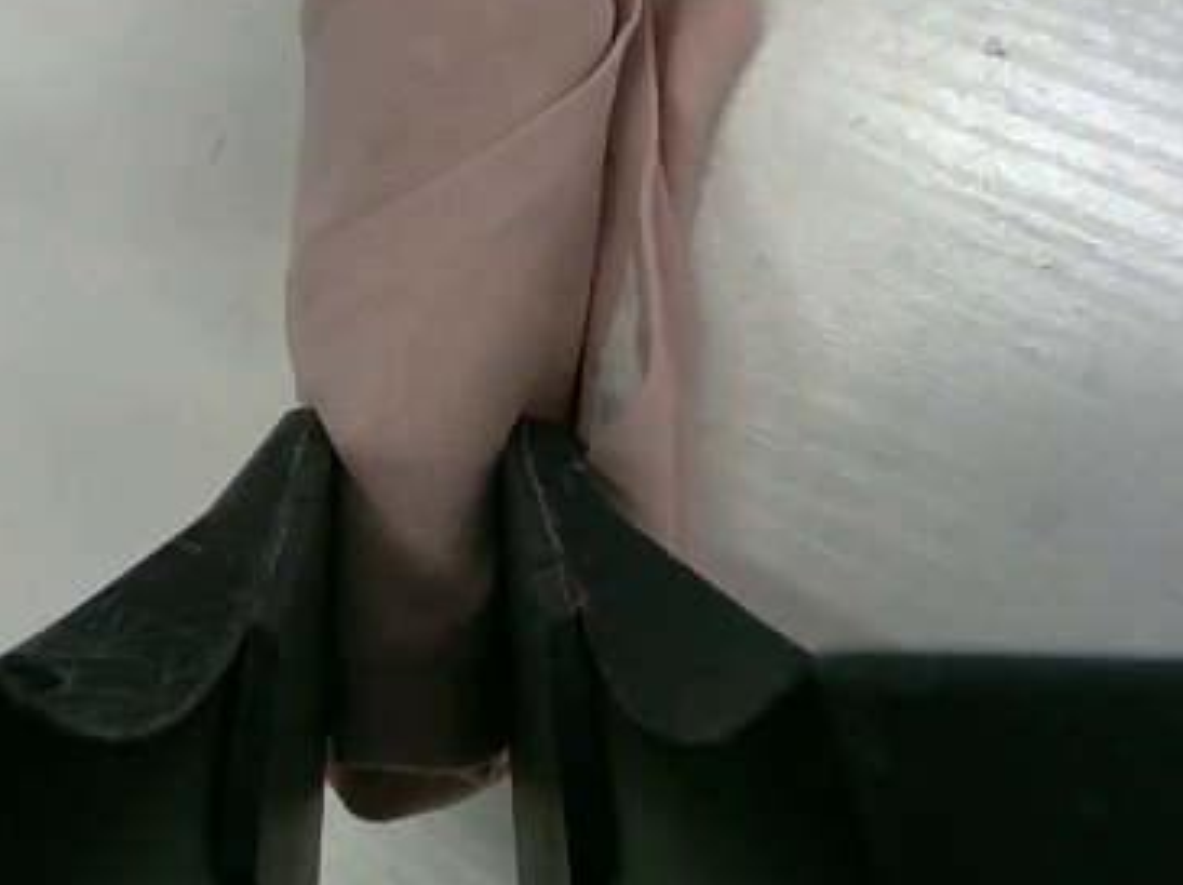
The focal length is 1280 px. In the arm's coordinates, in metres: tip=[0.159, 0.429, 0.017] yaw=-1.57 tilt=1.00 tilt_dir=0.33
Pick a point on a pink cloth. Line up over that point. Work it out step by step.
Pink cloth: at (523, 50)
Spot straight below the gripper: (468, 417)
Error right in the image: about 0.018 m
Error up in the image: about 0.041 m
Image right, in the arm's axes = (cos(yaw), sin(yaw)) = (cos(-1.57), sin(-1.57)) = (0.001, -1.000)
Image up, in the arm's axes = (-sin(yaw), cos(yaw)) = (1.000, 0.001)
Move = error right * image right + error up * image up = 0.018 * (0.001, -1.000) + 0.041 * (1.000, 0.001) = (0.041, -0.018) m
Target = tip + move = (0.159, 0.429) + (0.041, -0.018) = (0.200, 0.411) m
Length of the move = sqrt(0.041^2 + (-0.018)^2) = 0.045 m
Already lined up (within 0.02 m)? 0.045 >= 0.02, so no
